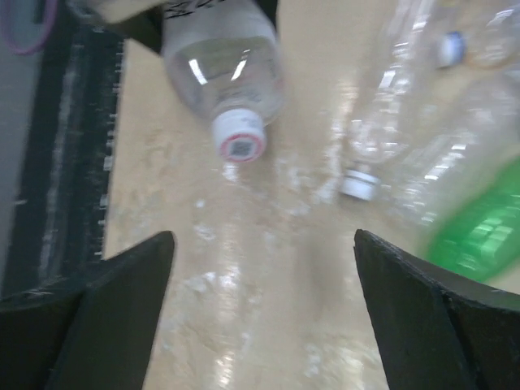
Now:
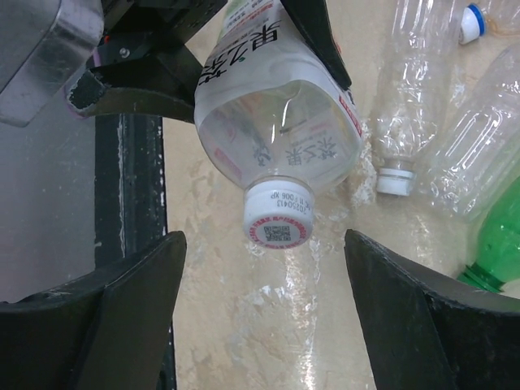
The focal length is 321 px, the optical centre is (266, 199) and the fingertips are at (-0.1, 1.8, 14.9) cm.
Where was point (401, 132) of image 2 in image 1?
[373, 137]
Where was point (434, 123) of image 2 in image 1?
[405, 133]
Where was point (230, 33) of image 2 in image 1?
out of view
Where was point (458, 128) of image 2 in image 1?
[427, 144]
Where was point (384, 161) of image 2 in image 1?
[353, 163]
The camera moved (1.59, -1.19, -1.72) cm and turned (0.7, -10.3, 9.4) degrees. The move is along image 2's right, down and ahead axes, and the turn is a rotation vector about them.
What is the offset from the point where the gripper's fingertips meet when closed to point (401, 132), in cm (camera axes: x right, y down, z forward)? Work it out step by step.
Match in image 1: (373, 137)
Lens distortion: small
Corrected for the turn = (373, 137) rotated by (-0.7, 10.3, -9.4) degrees = (429, 114)
Shift in x = 429 - 401 = 28 px
Pixels from centre = 429 - 266 = 163 px
Depth = (focal length × move right - pixels from centre × move ahead) / shift = (321 × 1.59 - 163 × (-1.72)) / 28 = (510.39 - (-280.36)) / 28 = 790.75 / 28 = 28.2 cm
Right of the camera ≈ 12.0 cm
Down from the camera ≈ -6.0 cm
Offset = (right, down, depth) - fingertips = (12.0, -6.0, 28.2) - (-0.1, 1.8, 14.9) = (12.1, -7.8, 13.3) cm
Would closing now pinch that exact spot? no
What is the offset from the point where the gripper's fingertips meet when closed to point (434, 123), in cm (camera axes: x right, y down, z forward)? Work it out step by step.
Match in image 1: (405, 133)
Lens distortion: small
Corrected for the turn = (405, 133) rotated by (-0.7, 10.3, -9.4) degrees = (465, 102)
Shift in x = 465 - 434 = 31 px
Pixels from centre = 465 - 266 = 199 px
Depth = (focal length × move right - pixels from centre × move ahead) / shift = (321 × 1.59 - 199 × (-1.72)) / 31 = (510.39 - (-342.28)) / 31 = 852.67 / 31 = 27.5 cm
Right of the camera ≈ 14.6 cm
Down from the camera ≈ -6.7 cm
Offset = (right, down, depth) - fingertips = (14.6, -6.7, 27.5) - (-0.1, 1.8, 14.9) = (14.7, -8.5, 12.6) cm
Would closing now pinch that exact spot? no
